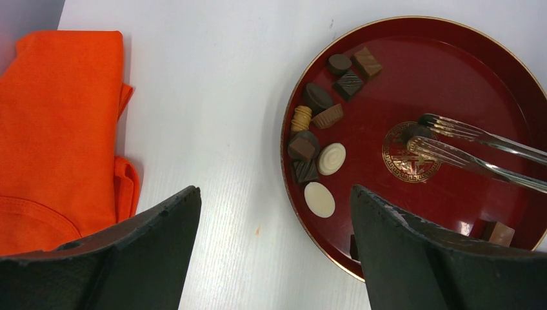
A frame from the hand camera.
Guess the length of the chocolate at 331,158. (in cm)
4
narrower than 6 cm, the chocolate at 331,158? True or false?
True
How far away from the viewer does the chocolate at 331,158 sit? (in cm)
30
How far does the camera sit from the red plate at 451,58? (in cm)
33
